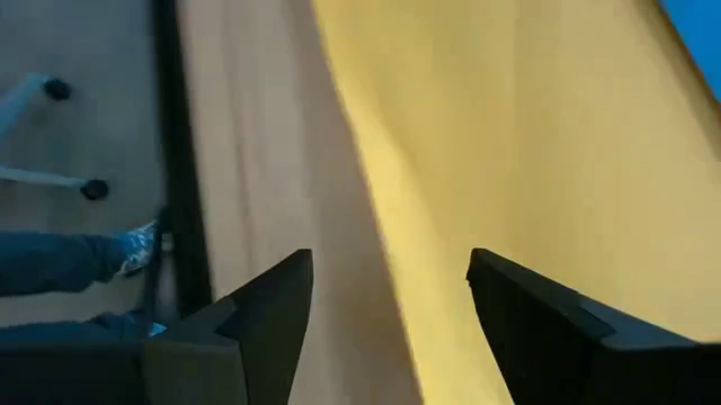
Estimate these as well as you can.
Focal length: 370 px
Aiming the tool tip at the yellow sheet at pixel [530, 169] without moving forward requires 56mm to the right and 18mm up.
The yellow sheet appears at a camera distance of 144mm.
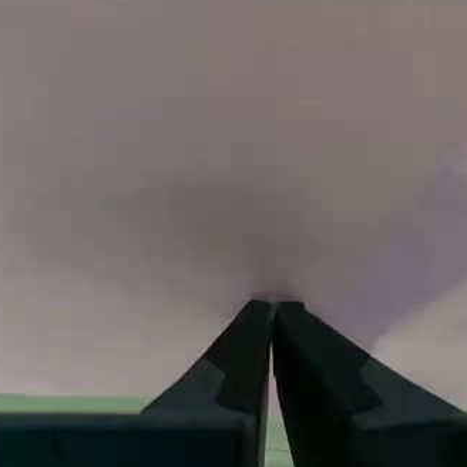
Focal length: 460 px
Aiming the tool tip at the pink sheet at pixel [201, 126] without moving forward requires 16mm to the left and 46mm up.
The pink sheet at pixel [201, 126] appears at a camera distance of 84mm.
